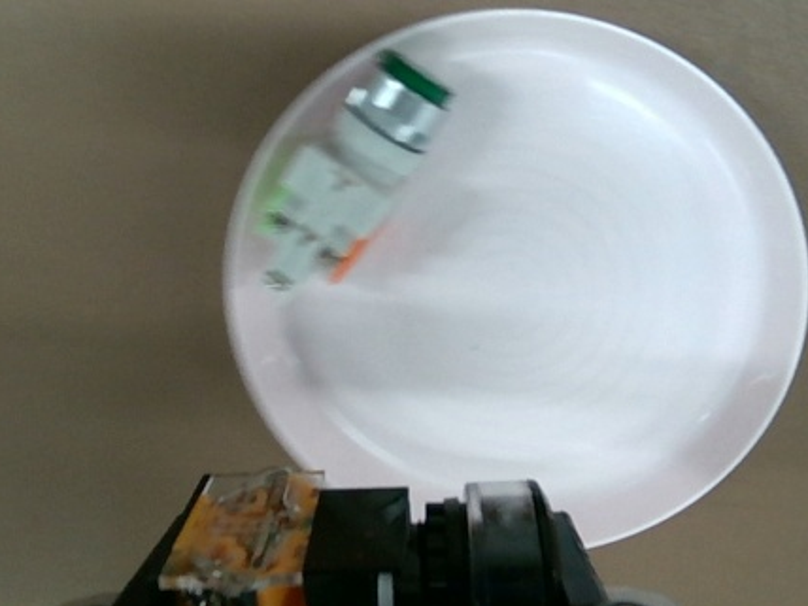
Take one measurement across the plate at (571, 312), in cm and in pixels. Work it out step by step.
True size: about 18.4 cm
Edges: (235, 215), (805, 321)
Size in pixels = sqrt((805 - 235)^2 + (321 - 215)^2) = 580 px
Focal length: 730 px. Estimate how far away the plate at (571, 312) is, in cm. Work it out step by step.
Depth = focal length * true size / size in pixels = 730 * 18.4 / 580 = 23.2 cm
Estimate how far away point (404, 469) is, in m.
0.273
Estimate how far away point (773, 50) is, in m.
0.220
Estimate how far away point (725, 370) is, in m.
0.246
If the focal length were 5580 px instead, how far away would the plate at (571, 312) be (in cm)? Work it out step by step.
Depth = focal length * true size / size in pixels = 5580 * 18.4 / 580 = 177.0 cm
